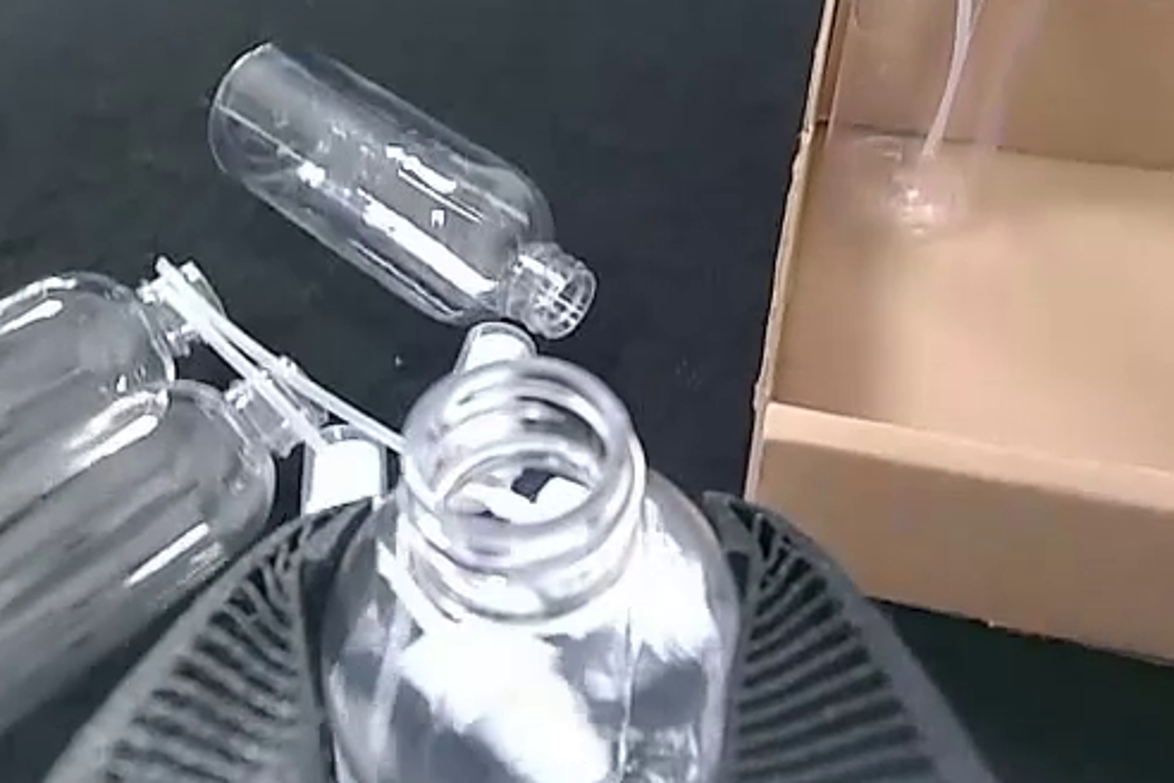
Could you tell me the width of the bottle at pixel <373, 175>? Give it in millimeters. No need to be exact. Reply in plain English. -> A grasp on the bottle at pixel <373, 175> requires a jaw opening of about 39 millimetres.
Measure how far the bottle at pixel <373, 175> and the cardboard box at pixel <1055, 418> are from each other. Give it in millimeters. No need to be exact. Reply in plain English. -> distance from the bottle at pixel <373, 175> to the cardboard box at pixel <1055, 418> is roughly 164 millimetres
